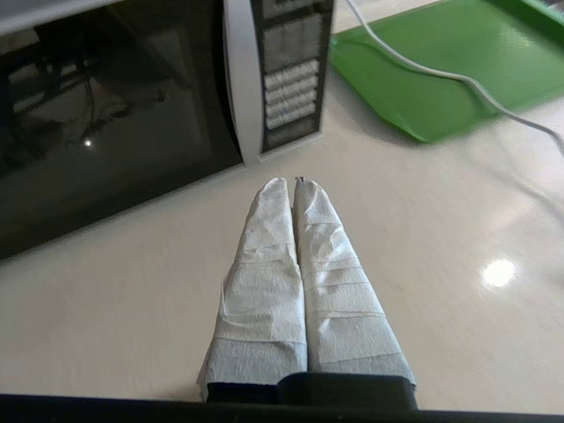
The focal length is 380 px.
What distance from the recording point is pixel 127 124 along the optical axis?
371 mm

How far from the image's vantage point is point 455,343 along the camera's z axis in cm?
41.8

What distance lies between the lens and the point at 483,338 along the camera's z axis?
0.42 m

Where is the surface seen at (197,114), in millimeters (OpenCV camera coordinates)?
(-92, -104, 400)

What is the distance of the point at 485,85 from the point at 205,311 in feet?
1.77

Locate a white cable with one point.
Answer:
[521,120]

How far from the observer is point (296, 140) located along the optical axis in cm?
50.3

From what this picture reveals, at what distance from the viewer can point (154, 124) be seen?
1.264 feet

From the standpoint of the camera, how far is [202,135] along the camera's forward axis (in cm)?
42.6

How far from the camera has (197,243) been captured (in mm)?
455

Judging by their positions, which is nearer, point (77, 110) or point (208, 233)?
point (77, 110)

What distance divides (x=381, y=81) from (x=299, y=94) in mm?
234

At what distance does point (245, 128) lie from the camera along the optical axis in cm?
43.2

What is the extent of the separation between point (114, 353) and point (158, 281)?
3.51 inches

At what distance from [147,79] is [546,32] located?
0.66 m

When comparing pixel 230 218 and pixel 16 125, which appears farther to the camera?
pixel 230 218

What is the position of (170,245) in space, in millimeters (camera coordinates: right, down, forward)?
(-137, 41, 452)

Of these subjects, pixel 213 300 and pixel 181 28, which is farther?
pixel 213 300
